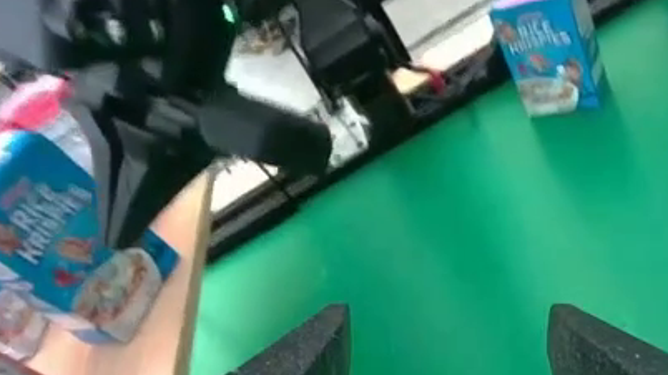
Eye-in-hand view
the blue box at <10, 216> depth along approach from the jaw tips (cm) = 18
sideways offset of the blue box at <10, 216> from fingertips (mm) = left by 227
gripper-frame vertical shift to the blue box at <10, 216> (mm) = down by 37
